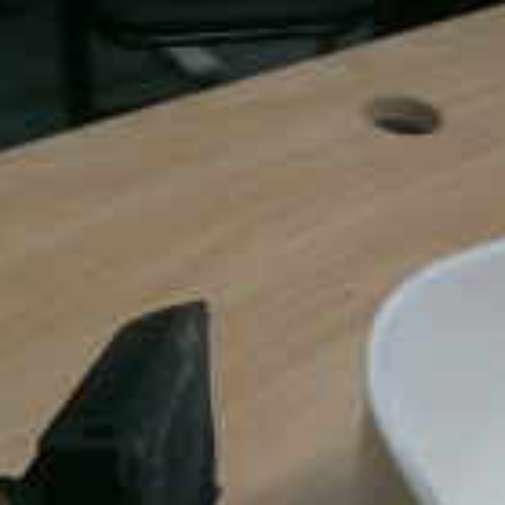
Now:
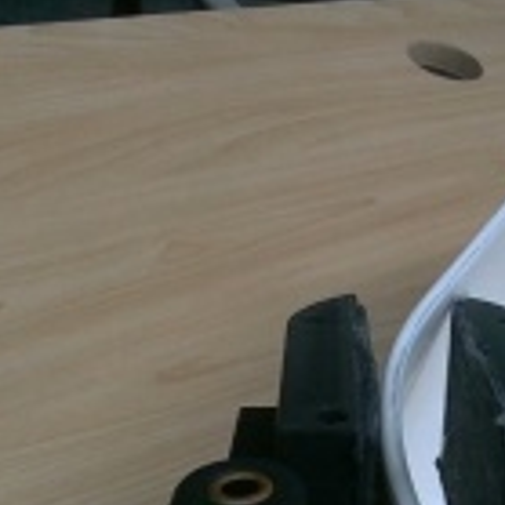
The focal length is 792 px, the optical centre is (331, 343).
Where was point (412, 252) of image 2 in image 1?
hidden
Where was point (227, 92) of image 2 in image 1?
[187, 197]
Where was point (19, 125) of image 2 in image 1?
out of view
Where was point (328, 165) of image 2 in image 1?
[301, 261]
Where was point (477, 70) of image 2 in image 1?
[437, 120]
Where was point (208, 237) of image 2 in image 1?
hidden
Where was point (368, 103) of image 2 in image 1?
[332, 180]
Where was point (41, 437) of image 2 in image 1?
out of view
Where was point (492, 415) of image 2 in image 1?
on the gripper
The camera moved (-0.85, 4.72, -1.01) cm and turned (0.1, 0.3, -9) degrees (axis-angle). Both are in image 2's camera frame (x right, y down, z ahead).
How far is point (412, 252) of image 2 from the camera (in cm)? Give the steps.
Match in image 1: hidden, so can't triangulate
Depth ~ 35.2 cm
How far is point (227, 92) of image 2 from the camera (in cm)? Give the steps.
Match in image 1: (187, 197)
Lens distortion: small
With the camera's turn undone = (187, 197) rotated by (-0.1, -0.3, 9) degrees = (207, 177)
Parallax in y = 177 - 92 = 85 px
Pixels from centre = 177 - 343 = -166 px
Depth = (focal length * move down - pixels from centre * move ahead) / parallax = (792 * 4.72 - (-166) * (-1.01)) / 85 = (3738.24 - 167.66) / 85 = 3570.58 / 85 = 42.0 cm
